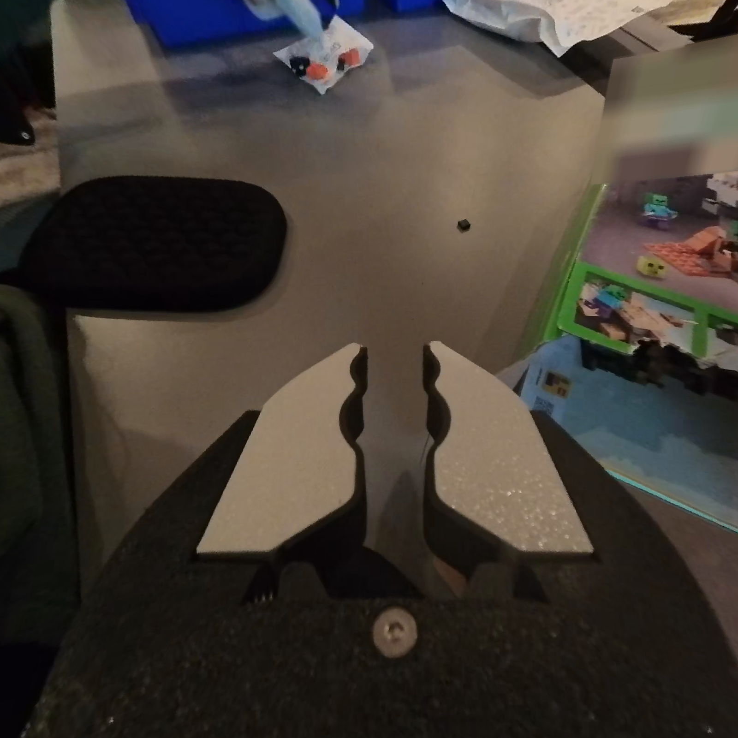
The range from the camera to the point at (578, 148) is 36.0 cm.
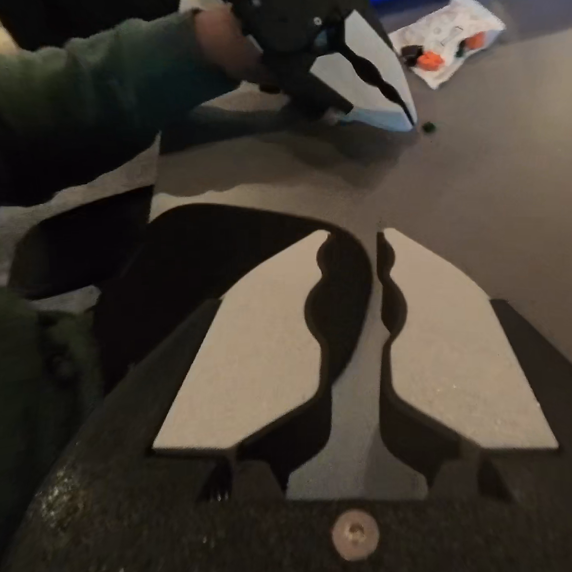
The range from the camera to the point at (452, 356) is 7.6 cm.
